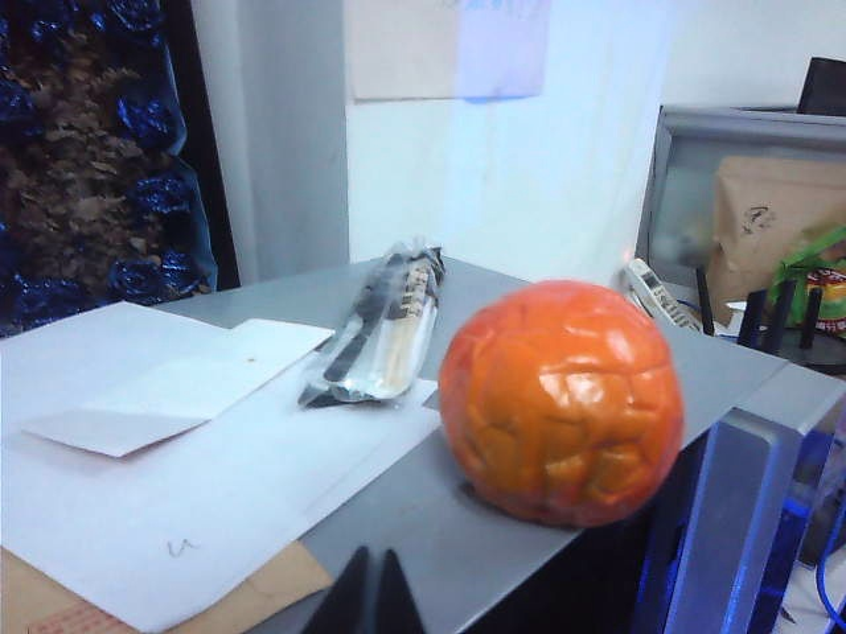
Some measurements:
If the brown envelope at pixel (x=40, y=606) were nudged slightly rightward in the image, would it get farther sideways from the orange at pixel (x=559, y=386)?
no

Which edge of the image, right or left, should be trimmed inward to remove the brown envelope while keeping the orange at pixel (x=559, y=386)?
left

